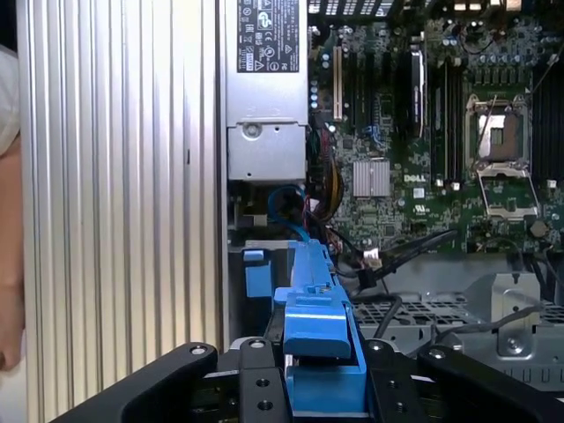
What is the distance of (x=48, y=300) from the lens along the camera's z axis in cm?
45.4

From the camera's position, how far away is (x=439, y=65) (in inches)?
15.55

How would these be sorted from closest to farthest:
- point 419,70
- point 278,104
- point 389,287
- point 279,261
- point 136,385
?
1. point 136,385
2. point 278,104
3. point 279,261
4. point 419,70
5. point 389,287

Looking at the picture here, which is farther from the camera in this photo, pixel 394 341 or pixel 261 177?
pixel 394 341

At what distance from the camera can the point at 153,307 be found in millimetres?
450

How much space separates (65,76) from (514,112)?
22.17 inches

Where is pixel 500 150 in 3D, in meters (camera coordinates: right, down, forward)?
(0.263, -0.078, 0.416)

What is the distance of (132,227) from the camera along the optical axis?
44.8 centimetres

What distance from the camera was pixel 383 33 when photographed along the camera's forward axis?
41.2 centimetres

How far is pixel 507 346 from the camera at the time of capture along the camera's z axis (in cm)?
34.9

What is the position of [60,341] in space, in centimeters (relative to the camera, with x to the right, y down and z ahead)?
(-29.3, 16.7, 45.5)

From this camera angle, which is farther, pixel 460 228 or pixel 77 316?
pixel 77 316

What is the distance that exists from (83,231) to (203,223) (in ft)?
0.52

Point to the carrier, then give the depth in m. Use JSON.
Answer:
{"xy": [318, 318], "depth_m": 0.111}

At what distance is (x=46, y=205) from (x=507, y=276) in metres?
0.55

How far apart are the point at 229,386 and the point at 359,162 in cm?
34.9

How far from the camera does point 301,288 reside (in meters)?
0.14

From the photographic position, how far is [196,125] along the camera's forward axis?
0.45 metres
